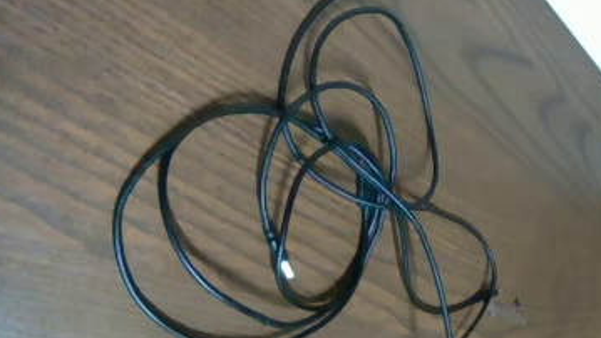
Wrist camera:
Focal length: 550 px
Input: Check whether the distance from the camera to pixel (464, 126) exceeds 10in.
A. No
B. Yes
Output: B
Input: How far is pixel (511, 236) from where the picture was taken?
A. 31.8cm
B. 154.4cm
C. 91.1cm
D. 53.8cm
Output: D
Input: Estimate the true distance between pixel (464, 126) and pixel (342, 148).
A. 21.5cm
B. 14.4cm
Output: B
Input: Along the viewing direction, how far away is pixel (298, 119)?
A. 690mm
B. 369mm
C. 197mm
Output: B
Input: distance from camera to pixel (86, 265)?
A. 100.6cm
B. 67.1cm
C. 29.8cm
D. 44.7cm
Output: C
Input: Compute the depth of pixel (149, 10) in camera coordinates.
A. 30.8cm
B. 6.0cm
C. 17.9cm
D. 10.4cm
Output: A
